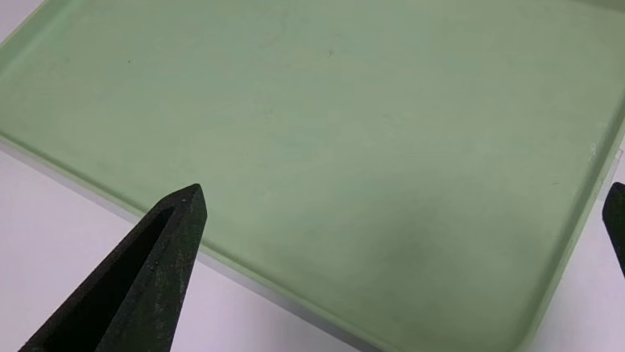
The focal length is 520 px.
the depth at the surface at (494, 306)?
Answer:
216 mm
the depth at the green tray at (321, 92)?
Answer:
304 mm
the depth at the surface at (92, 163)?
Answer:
319 mm
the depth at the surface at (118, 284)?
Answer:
91 mm
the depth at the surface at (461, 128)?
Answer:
268 mm
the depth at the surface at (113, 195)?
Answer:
302 mm
